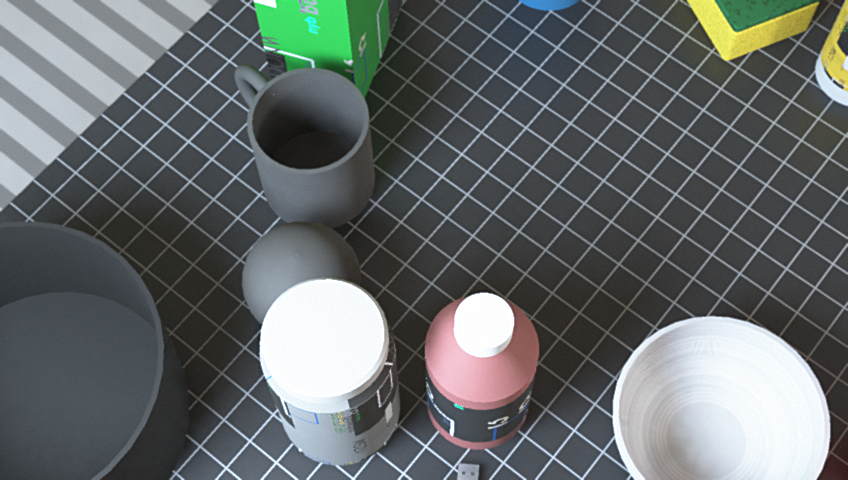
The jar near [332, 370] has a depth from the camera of 67 centimeters.
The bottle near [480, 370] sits 69 centimeters from the camera.
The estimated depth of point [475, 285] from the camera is 83 centimeters.
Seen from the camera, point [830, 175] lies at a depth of 86 centimeters.
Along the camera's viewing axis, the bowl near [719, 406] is 79 centimeters out.
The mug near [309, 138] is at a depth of 87 centimeters.
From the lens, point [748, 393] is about 79 centimeters away.
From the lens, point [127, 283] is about 77 centimeters away.
